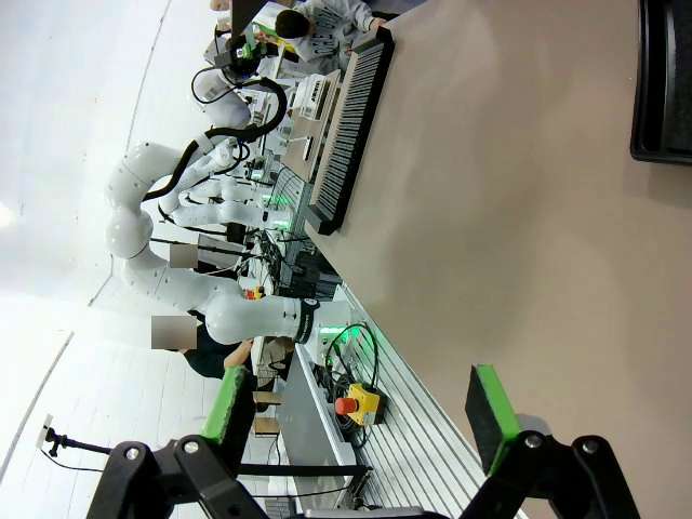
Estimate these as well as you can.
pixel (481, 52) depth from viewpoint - 45.8 centimeters
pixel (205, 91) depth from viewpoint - 74.9 centimeters
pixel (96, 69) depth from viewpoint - 359.2 centimeters
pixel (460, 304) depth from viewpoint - 43.7 centimeters
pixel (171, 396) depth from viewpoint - 318.4 centimeters
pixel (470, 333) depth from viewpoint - 40.9 centimeters
